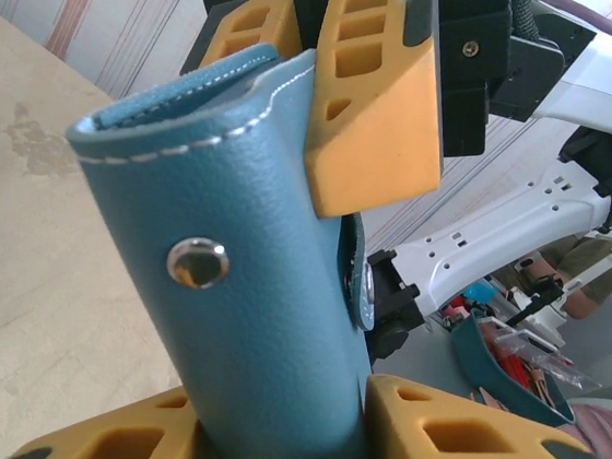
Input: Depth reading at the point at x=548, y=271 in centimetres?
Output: 99.7
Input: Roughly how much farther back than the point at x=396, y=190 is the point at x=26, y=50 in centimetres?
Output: 44.9
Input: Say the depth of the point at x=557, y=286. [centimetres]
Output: 89.5
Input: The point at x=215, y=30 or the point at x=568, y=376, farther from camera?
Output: point at x=568, y=376
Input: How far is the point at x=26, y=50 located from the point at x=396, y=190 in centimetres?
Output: 63.5
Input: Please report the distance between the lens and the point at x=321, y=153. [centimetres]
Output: 8.0
